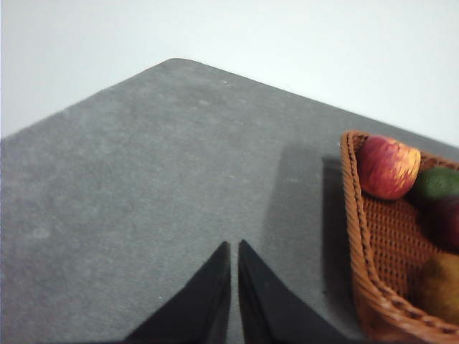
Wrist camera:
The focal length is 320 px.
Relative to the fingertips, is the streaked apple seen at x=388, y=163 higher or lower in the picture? In the picture, the streaked apple seen at x=388, y=163 appears higher than the fingertips.
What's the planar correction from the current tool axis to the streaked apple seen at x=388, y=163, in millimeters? Aligning the claw with the streaked apple seen at x=388, y=163 in gripper coordinates takes 170 millimeters to the right and 47 millimeters down.
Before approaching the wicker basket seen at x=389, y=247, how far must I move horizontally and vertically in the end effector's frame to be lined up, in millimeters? To center the wicker basket seen at x=389, y=247 on the tool axis, the gripper moves 154 millimeters to the right and 114 millimeters down.
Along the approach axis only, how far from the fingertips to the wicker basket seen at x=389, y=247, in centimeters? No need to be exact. The wicker basket seen at x=389, y=247: 18 centimeters.
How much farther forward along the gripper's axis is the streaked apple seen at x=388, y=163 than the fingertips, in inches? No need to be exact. The streaked apple seen at x=388, y=163 is 9 inches ahead.
